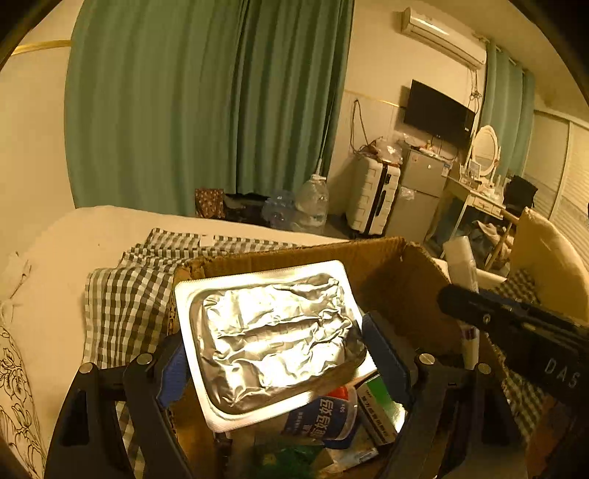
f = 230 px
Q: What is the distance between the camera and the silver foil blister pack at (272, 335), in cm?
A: 9.6 cm
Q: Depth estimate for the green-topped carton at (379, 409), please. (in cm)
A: 16.1 cm
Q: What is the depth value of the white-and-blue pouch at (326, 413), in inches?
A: 5.9 in
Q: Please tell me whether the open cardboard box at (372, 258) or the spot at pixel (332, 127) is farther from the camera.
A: the spot at pixel (332, 127)
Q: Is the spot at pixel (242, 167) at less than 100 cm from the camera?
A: no
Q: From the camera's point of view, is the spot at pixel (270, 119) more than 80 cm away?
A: yes
